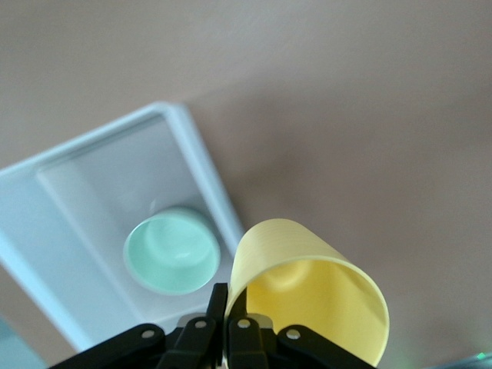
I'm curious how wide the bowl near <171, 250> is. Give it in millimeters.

123 millimeters

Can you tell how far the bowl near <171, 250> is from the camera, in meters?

0.433 meters

